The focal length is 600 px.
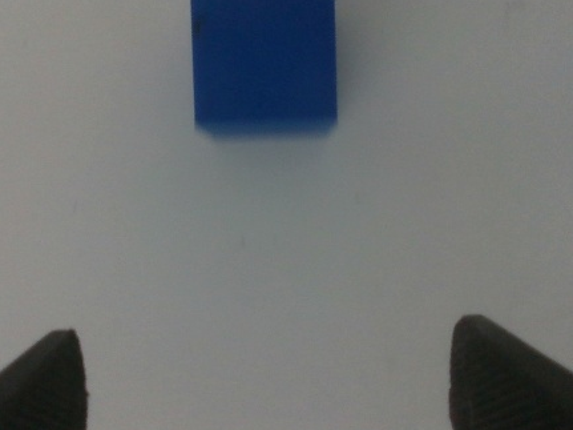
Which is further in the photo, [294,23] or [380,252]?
[380,252]

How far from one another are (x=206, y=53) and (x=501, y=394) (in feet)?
0.512

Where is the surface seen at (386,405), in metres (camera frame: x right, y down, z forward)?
(0.043, 0.082, 0.263)

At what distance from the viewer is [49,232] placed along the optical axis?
263 mm

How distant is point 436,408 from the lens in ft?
0.860

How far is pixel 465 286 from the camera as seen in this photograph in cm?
26.2

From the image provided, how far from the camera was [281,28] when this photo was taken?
212mm

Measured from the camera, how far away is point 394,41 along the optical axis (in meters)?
0.261

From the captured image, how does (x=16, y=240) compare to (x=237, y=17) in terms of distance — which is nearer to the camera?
(x=237, y=17)

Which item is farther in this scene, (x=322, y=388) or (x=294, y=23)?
(x=322, y=388)

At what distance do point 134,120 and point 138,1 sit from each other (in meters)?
0.052

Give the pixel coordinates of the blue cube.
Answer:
(265, 53)

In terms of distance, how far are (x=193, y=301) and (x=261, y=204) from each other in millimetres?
52

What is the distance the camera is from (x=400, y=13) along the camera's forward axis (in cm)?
26.1

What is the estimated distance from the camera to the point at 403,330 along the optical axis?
26.2cm

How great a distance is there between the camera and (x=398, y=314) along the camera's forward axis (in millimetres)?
262

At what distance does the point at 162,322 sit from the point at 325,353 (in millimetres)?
72

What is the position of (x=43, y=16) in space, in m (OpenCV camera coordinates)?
(-0.108, -0.088, 0.262)
